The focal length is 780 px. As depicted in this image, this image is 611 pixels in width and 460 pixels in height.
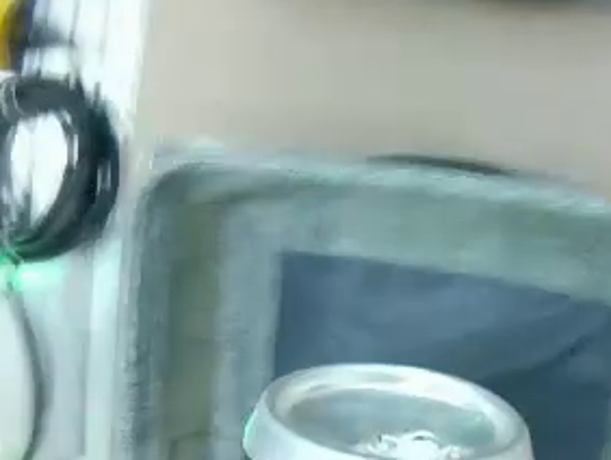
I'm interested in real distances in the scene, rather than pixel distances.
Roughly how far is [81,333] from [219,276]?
258 mm

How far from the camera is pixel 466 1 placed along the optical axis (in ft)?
1.086

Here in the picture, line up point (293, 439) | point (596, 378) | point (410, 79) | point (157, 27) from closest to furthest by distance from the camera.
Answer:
1. point (293, 439)
2. point (596, 378)
3. point (410, 79)
4. point (157, 27)

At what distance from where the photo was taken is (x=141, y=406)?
0.314 meters

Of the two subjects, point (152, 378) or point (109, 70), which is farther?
point (109, 70)

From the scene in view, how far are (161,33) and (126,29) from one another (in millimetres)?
175

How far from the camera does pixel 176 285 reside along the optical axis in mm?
338

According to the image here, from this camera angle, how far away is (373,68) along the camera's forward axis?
0.348m

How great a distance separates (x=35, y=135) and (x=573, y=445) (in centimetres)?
44.1

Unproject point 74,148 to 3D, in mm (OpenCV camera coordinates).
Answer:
(-167, -60, 551)

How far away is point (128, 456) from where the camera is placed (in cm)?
31.5

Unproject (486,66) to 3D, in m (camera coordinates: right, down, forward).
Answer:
(0.077, -0.072, 0.329)

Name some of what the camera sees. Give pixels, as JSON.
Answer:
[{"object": "grey basket", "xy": [414, 194]}]

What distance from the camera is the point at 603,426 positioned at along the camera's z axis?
309 millimetres

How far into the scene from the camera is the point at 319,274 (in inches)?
14.02

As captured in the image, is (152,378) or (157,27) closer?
(152,378)

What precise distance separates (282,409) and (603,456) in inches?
9.31

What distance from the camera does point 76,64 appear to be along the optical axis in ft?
1.863
